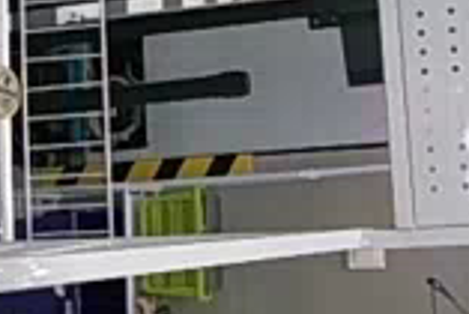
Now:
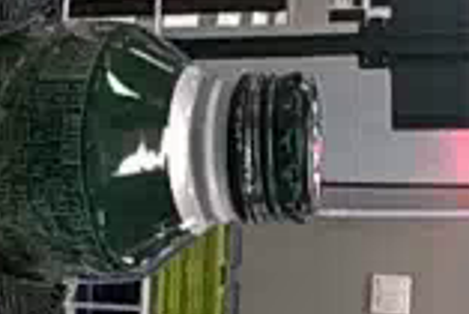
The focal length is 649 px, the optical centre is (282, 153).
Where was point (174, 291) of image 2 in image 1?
hidden
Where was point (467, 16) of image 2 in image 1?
out of view
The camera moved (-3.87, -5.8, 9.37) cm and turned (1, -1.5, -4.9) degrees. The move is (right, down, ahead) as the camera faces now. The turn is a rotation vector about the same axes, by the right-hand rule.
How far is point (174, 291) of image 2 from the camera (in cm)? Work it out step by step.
In image 1: hidden, so can't triangulate
Depth by eye: about 173.3 cm
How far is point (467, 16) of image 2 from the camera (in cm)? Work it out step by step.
In image 1: out of view, so can't triangulate
Depth by eye: about 139.7 cm
